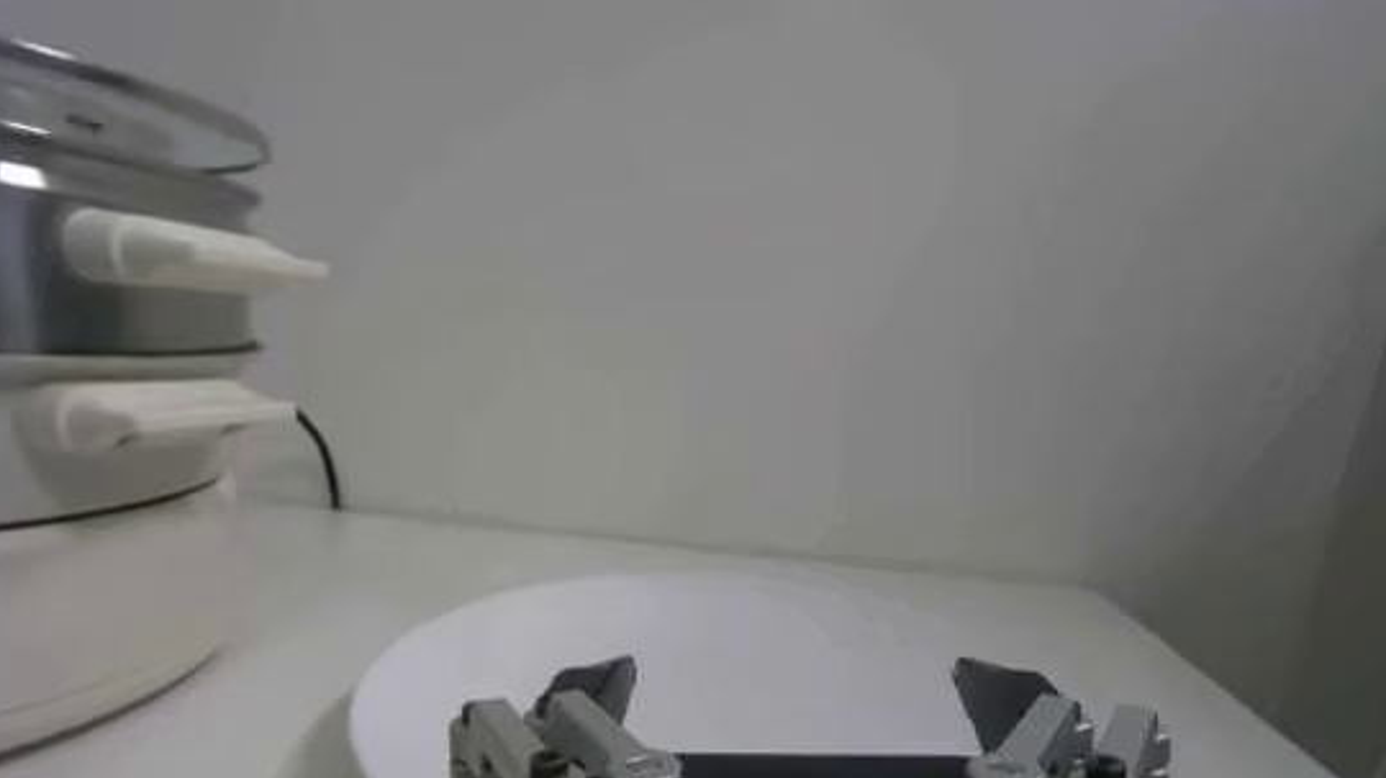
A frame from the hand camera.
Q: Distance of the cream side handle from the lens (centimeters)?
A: about 29.0 centimeters
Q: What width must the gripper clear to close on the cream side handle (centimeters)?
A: about 2.3 centimeters
